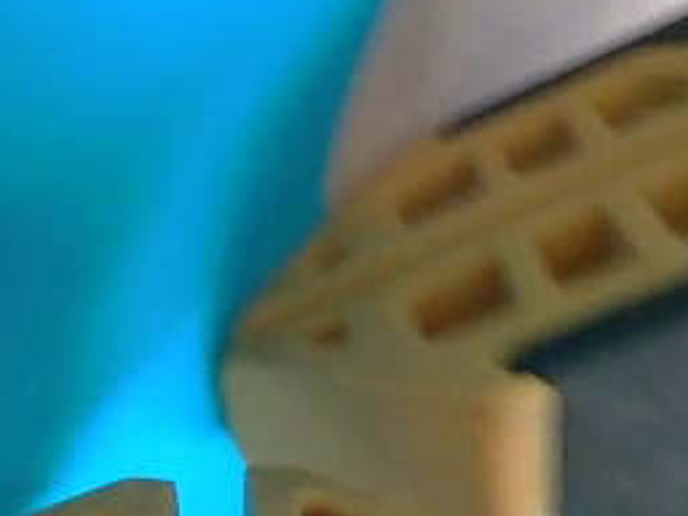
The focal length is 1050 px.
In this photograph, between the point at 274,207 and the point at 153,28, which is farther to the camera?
the point at 274,207

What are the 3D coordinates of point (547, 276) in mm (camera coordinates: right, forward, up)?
(18, 99, -1)

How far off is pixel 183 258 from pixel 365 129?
3.2cm

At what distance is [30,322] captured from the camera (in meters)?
0.091

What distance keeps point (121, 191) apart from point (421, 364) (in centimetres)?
3.1

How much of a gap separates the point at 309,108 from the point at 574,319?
0.039 m

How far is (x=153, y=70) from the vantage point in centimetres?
9.4

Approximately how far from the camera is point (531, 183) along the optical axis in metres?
0.111

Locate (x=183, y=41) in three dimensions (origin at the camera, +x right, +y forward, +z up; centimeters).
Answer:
(-1.5, 9.6, 2.0)

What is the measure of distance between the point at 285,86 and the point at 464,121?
0.097 feet

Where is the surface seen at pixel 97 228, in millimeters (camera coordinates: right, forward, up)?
(-23, 94, 3)

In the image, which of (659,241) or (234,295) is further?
(234,295)

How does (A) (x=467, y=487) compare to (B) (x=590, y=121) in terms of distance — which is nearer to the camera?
(A) (x=467, y=487)

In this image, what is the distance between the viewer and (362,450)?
10.3cm

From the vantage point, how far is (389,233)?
0.117 metres

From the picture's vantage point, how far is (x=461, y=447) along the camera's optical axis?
0.094 meters

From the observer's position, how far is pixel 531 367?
9.0cm

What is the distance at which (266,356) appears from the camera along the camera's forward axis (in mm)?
110

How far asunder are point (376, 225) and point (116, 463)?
0.126ft

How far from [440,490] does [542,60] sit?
8.3 cm

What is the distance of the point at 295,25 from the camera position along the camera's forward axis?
0.357 ft
